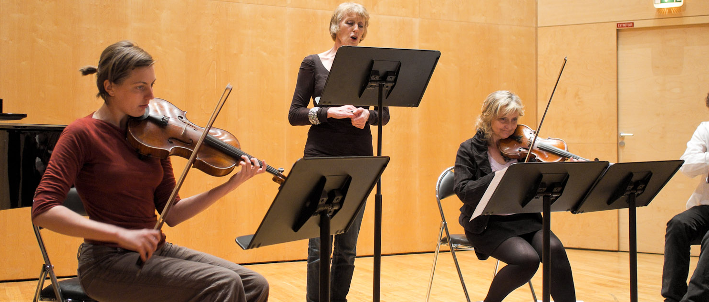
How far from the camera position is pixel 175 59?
4.32m

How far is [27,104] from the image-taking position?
3970 millimetres

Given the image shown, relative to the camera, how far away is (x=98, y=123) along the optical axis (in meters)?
1.82

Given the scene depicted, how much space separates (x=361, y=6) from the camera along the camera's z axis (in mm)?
2770

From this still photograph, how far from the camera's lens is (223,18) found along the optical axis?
4448 millimetres

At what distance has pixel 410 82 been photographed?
2.45 m

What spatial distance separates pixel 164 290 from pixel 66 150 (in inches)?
18.0

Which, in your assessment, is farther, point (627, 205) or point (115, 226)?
point (627, 205)

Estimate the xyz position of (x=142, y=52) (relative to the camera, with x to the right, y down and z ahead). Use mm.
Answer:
(-613, -284, 1850)

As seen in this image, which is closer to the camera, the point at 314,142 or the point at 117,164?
the point at 117,164

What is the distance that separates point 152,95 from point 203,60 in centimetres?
259

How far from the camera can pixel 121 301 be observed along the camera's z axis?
5.70 ft

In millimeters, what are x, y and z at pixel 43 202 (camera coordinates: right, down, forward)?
(-794, 132, 1616)

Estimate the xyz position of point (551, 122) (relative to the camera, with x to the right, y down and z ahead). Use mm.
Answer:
(1683, -241, 5471)

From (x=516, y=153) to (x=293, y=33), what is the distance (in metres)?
2.29

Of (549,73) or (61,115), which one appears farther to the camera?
(549,73)

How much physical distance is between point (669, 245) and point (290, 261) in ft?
8.43

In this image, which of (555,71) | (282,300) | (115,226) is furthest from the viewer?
(555,71)

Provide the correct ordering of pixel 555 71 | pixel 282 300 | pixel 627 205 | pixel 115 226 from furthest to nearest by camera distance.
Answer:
1. pixel 555 71
2. pixel 282 300
3. pixel 627 205
4. pixel 115 226

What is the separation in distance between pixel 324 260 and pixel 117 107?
759mm

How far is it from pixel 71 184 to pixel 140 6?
281cm

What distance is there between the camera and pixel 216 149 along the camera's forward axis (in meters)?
2.06

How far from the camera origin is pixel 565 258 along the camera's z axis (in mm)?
2660
